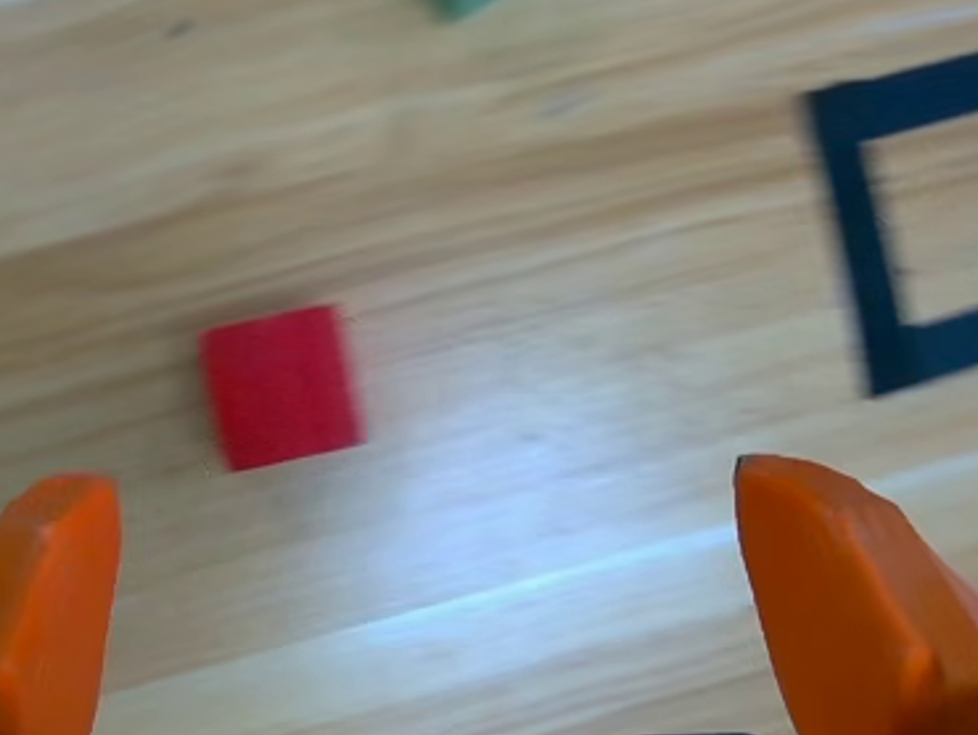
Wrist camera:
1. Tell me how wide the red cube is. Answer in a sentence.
Edge to edge, the red cube spans 4.0 centimetres.
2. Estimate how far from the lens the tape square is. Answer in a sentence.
The distance from the camera to the tape square comes out to 34.3 centimetres.
